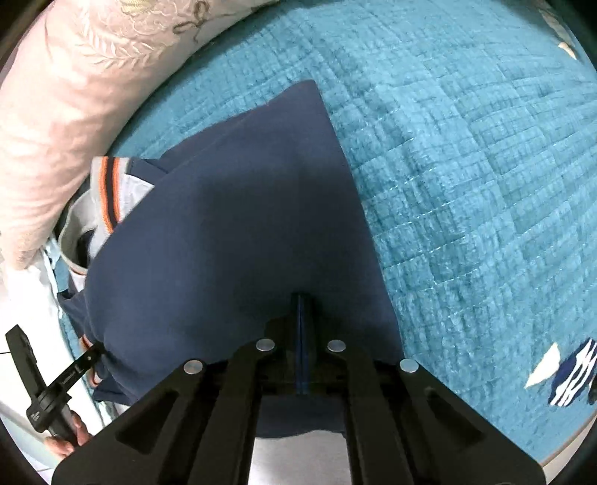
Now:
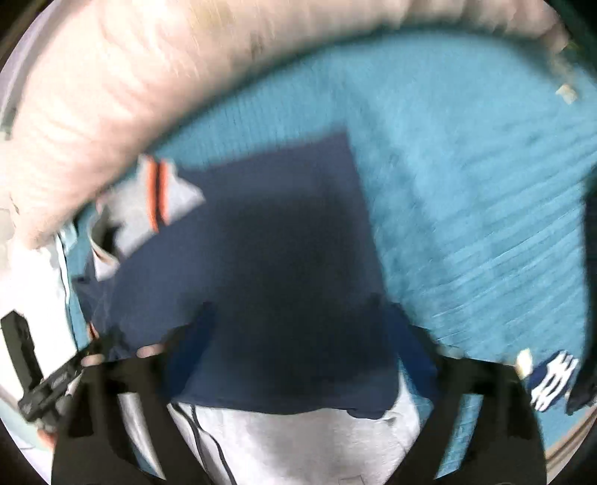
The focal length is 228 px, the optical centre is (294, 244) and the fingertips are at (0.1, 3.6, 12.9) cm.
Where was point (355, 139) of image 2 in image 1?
[328, 96]
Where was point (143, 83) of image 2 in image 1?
[86, 78]
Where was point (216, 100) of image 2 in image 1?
[170, 83]
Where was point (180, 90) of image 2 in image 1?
[126, 79]
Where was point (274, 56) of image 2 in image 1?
[226, 18]
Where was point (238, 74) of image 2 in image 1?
[187, 51]
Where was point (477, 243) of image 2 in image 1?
[497, 217]
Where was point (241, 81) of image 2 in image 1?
[192, 58]
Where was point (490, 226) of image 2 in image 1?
[510, 195]
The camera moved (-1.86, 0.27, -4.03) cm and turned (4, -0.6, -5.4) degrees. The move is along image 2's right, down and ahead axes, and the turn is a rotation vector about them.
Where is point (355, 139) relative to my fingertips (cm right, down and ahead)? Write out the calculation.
In image 1: (328, 96)
Lens distortion: too large to triangulate
Estimated depth ≈ 16.9 cm
Right of the camera ≈ 5.0 cm
Down from the camera ≈ -8.7 cm
Offset = (right, down, depth) − fingertips = (5.0, -8.7, 16.9) − (0.1, 3.6, 12.9) = (4.9, -12.3, 4.0) cm
Is that point where the fingertips would close? no
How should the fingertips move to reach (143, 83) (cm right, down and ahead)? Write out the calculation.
In image 1: (86, 78)
Lens distortion: too large to triangulate
Estimated depth ≈ 14.7 cm
Right of the camera ≈ -15.3 cm
Down from the camera ≈ -16.3 cm
Offset = (right, down, depth) − fingertips = (-15.3, -16.3, 14.7) − (0.1, 3.6, 12.9) = (-15.4, -19.9, 1.8) cm
Is that point where the fingertips would close? no
